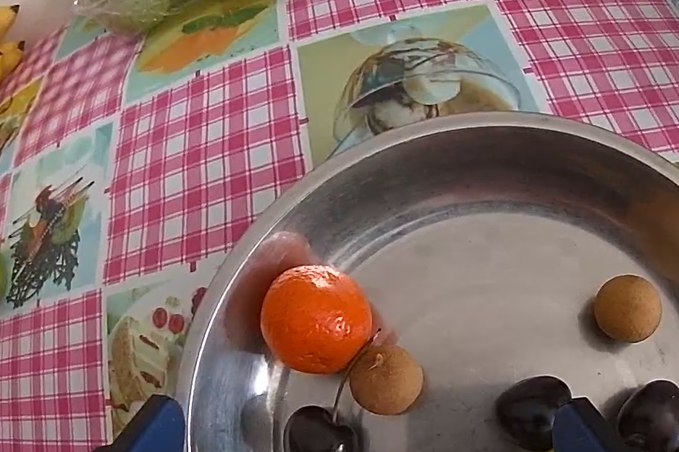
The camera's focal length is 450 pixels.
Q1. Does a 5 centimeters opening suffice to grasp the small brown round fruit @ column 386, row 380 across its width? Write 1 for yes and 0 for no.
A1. 1

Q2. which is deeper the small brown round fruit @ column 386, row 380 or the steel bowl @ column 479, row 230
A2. the steel bowl

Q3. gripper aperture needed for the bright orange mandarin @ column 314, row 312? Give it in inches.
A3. 1.5 inches

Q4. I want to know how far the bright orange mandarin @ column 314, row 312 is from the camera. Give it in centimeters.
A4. 15.0 centimeters

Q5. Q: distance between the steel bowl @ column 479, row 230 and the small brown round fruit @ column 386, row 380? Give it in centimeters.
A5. 7.4 centimeters

